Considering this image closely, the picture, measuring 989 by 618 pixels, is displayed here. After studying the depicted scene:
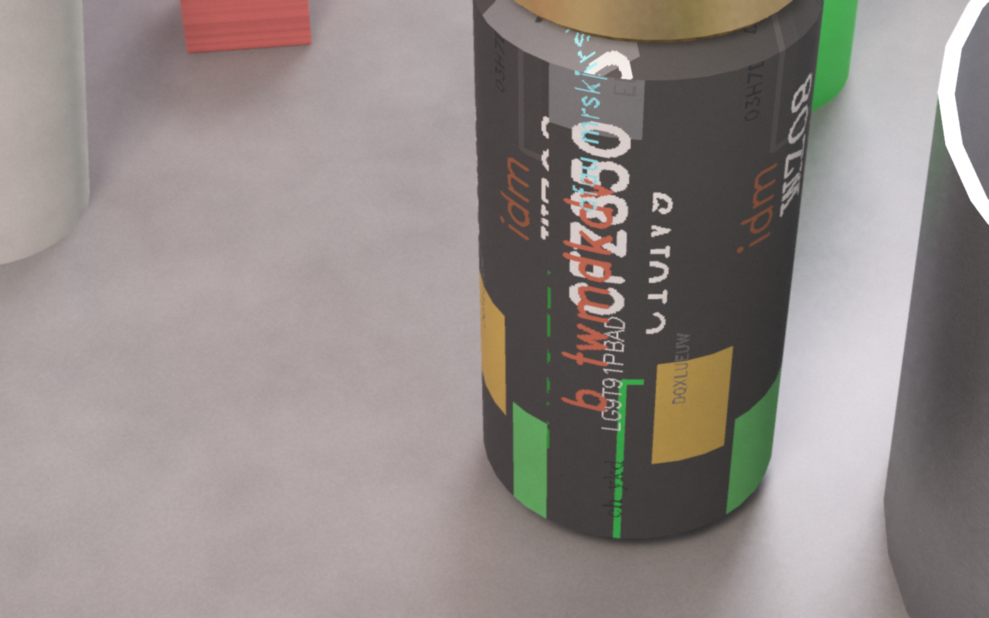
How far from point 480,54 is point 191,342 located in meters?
0.152

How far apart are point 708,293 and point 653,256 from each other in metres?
0.017

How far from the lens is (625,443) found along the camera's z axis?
0.411 metres

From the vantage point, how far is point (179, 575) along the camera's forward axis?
1.417 ft

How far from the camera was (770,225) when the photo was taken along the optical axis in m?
0.385

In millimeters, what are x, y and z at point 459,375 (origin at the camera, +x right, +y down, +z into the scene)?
(-9, 17, 481)

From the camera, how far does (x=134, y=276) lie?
20.20 inches

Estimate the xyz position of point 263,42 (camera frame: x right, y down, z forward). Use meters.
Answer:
(-0.073, -0.083, 0.595)

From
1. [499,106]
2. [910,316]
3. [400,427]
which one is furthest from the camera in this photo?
[400,427]

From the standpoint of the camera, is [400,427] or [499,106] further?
[400,427]

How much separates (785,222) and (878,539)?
0.089 meters

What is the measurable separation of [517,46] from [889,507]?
0.148 metres

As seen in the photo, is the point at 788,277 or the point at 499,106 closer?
the point at 499,106

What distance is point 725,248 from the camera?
38.0cm

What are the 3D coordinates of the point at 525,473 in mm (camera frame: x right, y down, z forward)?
(7, 37, 432)

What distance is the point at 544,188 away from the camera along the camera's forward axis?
0.374 metres

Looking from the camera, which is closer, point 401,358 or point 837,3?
point 401,358

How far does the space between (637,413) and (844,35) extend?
0.657 ft

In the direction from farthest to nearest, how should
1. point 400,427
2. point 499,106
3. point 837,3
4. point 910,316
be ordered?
point 837,3 > point 400,427 > point 910,316 > point 499,106

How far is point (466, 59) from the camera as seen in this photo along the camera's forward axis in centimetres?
59.1

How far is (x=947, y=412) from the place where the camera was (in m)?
0.376

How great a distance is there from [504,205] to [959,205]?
0.091m

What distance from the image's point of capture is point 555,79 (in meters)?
0.356
